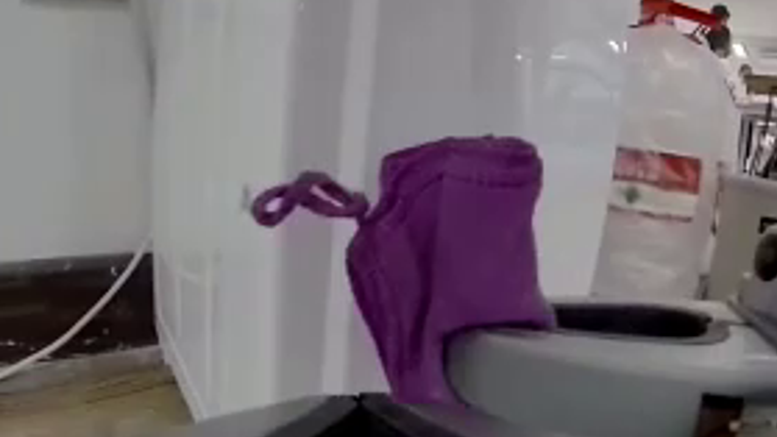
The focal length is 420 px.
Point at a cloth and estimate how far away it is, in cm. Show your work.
Location: (444, 257)
Opposite edges: (357, 299), (538, 155)
Apparent span = √((538 - 357)² + (299 - 155)²) = 231 px
Actual span ≈ 6.8 cm
Depth = focal length · actual span / apparent span = 420 · 6.8 / 231 = 12.4 cm
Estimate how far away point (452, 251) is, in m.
0.116
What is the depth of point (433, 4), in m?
0.169
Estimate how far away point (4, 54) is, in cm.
28.7
